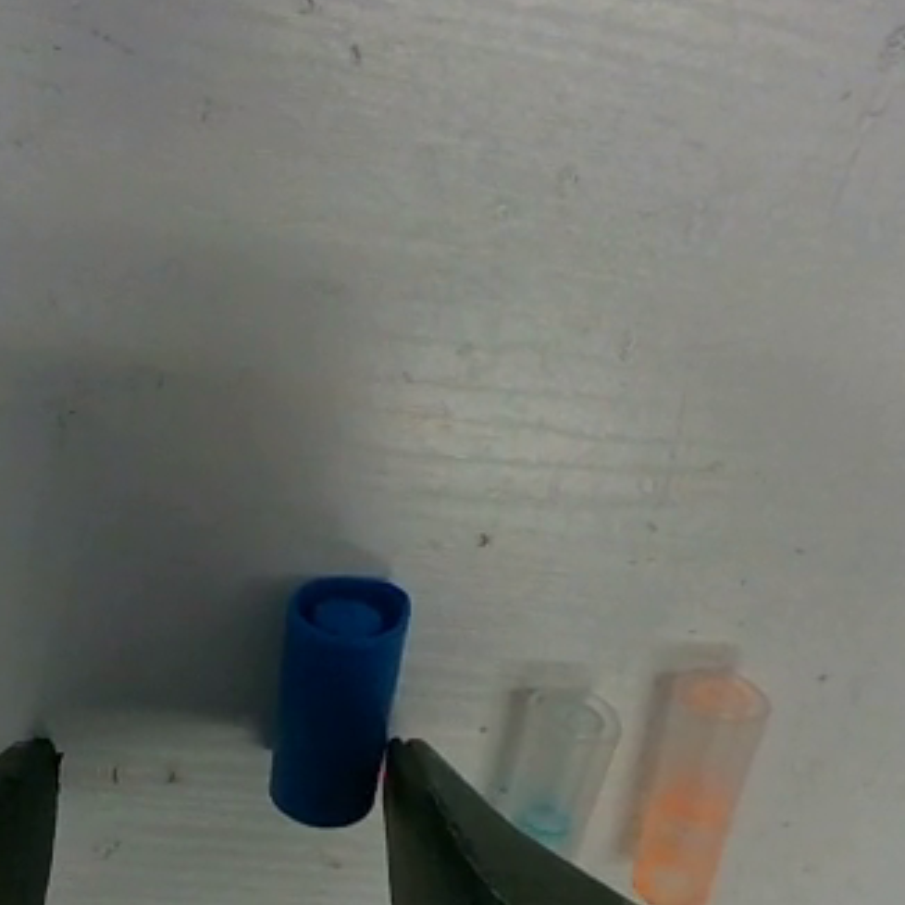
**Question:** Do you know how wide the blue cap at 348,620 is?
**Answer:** 1.4 centimeters

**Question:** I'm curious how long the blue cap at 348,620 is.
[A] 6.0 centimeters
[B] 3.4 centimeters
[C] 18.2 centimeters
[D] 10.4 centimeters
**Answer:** B

